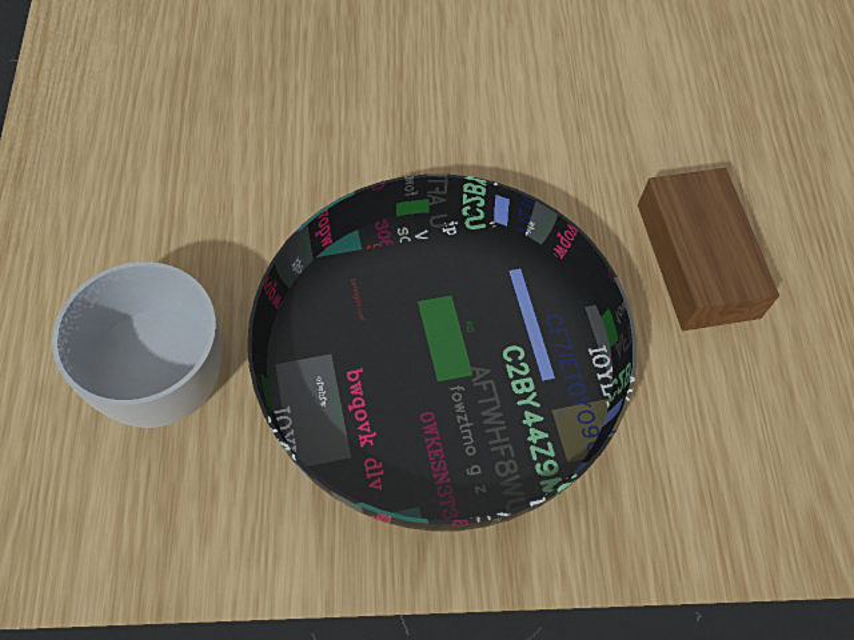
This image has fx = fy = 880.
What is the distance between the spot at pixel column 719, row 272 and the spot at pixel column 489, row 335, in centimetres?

About 7.3 cm

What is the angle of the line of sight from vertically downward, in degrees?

About 27 degrees

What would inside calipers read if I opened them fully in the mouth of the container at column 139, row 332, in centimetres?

About 4.1 cm

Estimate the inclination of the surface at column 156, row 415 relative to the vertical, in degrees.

About 6 degrees

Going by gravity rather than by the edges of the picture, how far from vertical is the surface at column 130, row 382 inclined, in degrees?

About 90 degrees

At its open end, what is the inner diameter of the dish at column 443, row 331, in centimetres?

About 10.9 cm

